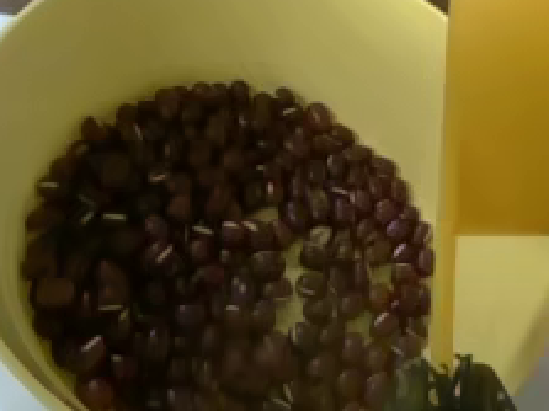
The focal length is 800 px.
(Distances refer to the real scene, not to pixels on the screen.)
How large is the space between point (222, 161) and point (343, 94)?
37 millimetres

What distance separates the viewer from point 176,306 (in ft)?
0.60

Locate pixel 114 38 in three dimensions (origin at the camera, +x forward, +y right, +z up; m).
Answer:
(0.183, -0.034, 0.037)

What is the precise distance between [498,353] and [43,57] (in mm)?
107

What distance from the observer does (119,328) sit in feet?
0.58

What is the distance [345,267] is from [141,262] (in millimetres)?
47

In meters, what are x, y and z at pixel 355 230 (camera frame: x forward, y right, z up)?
(0.204, 0.021, -0.006)

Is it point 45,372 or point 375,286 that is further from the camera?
point 375,286

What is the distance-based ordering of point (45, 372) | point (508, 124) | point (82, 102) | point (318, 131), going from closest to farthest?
point (508, 124) < point (45, 372) < point (82, 102) < point (318, 131)

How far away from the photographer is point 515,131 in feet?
0.31

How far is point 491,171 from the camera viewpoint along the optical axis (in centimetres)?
9.9

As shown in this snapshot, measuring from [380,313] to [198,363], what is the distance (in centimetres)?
4.4

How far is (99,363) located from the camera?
0.569ft

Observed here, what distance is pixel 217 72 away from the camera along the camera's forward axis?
207 millimetres

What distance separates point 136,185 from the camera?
0.631ft

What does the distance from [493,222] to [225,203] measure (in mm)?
101

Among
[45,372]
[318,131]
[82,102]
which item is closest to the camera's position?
[45,372]

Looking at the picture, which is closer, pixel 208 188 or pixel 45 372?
pixel 45 372

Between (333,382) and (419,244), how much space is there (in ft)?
0.14

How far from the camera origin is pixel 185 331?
182mm

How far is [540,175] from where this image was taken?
0.322 ft

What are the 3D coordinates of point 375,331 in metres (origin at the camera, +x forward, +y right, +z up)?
(0.192, 0.024, -0.029)
